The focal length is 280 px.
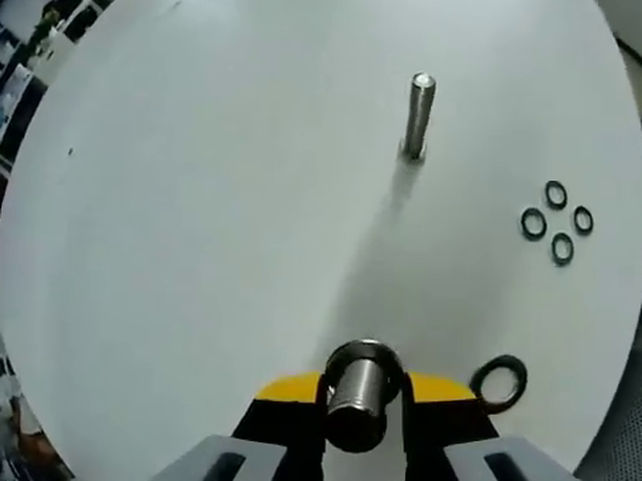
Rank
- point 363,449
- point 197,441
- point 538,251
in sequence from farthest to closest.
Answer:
point 197,441 → point 538,251 → point 363,449

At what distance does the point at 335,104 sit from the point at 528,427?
0.234 metres

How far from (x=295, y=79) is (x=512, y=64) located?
161 mm

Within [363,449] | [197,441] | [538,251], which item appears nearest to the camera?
[363,449]

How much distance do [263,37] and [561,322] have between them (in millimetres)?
299

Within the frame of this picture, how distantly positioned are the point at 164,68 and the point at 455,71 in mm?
270

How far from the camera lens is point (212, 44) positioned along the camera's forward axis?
8.10 inches

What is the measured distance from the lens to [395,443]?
0.401 feet

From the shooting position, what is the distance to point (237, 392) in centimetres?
14.6

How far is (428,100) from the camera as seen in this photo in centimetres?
9.6

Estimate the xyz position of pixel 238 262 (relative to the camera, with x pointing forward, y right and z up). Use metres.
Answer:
(0.158, -0.048, -0.012)

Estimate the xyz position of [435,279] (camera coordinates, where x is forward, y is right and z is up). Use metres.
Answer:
(0.133, 0.058, -0.020)

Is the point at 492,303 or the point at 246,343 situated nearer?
the point at 492,303

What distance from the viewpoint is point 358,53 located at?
16.7 cm

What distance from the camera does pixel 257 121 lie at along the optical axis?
6.79 inches

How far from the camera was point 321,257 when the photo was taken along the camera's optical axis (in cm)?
14.8

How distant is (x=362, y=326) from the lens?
0.137 metres

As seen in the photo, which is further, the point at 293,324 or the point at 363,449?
the point at 293,324

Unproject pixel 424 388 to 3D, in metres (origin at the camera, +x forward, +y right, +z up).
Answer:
(0.083, 0.034, -0.051)

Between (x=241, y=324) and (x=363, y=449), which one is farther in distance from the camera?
(x=241, y=324)

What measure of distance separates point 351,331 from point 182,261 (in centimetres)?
11.4

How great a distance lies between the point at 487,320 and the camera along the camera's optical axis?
12.3cm

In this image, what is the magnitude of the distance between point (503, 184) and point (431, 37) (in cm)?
12.6
